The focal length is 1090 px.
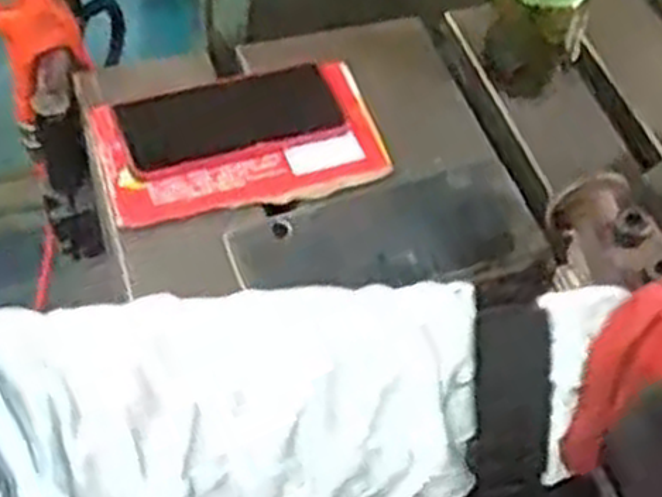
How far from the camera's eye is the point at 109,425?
31.9 centimetres

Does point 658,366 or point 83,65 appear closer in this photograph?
point 658,366

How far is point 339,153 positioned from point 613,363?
0.48 metres

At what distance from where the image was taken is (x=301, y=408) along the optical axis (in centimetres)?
33.4

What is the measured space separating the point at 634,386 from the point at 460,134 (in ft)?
1.87

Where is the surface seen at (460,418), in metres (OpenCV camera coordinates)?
(0.041, 0.053, 0.341)

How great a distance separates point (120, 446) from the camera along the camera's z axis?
12.63 inches

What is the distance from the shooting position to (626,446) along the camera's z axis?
33.8 cm

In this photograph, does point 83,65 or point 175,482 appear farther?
point 83,65

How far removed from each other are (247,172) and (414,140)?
0.17 metres

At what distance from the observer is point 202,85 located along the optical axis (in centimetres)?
82.9

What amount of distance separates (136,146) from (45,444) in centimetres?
51.7

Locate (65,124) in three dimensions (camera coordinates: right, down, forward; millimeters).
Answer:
(-211, -98, 863)

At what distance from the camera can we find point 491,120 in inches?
34.42

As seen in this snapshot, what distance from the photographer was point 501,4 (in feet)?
2.75

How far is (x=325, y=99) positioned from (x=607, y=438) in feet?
1.68

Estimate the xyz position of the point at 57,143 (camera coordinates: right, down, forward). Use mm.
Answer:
(-220, -85, 872)

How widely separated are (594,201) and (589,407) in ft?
0.84

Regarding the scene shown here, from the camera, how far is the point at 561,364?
33.1 centimetres

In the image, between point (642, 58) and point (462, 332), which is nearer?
point (462, 332)

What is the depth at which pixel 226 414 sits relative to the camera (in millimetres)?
325
